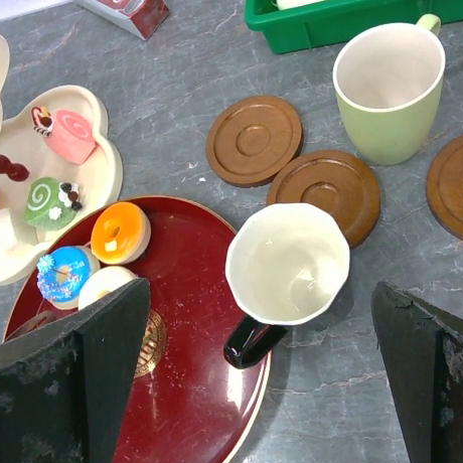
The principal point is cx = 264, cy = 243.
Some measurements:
[request] I need the 3D location of the smooth pale green mug in the camera's coordinate frame (x right, y down, z forward). What is it in cm?
[reply] 10.9, -15.0, 33.8
